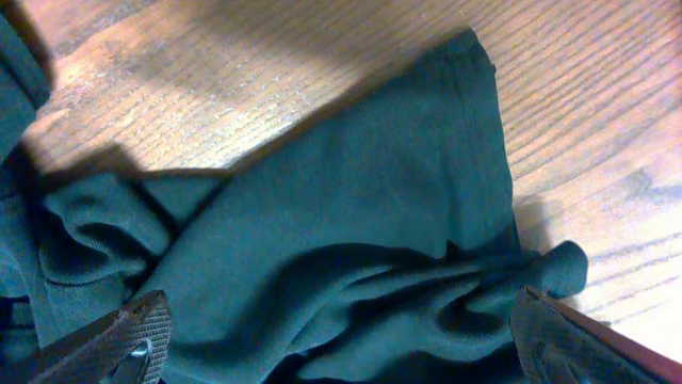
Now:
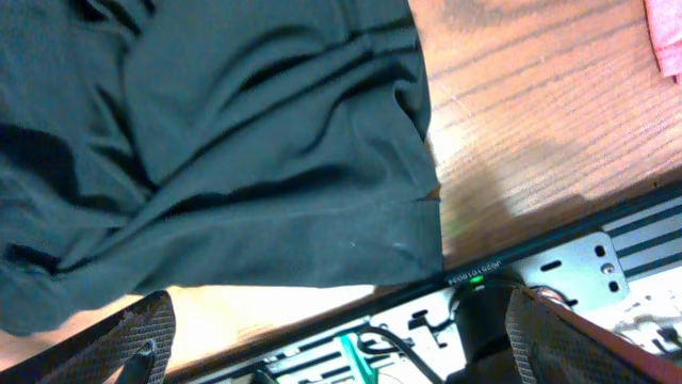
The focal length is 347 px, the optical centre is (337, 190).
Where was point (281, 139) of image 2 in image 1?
out of view
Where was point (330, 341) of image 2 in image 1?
out of view
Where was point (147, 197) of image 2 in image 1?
out of view
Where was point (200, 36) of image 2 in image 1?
[200, 321]
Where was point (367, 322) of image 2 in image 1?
out of view
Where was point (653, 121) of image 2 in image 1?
out of view
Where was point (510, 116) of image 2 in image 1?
hidden
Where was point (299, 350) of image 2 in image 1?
out of view
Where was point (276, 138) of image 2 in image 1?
out of view
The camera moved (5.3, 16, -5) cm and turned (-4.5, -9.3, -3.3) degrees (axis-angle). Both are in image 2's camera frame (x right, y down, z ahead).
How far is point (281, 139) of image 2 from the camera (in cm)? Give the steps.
Match in image 1: out of view, so can't triangulate
Estimated depth ≈ 26.4 cm
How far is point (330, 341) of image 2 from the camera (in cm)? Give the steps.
Match in image 1: out of view, so can't triangulate
Estimated depth ≈ 33.5 cm
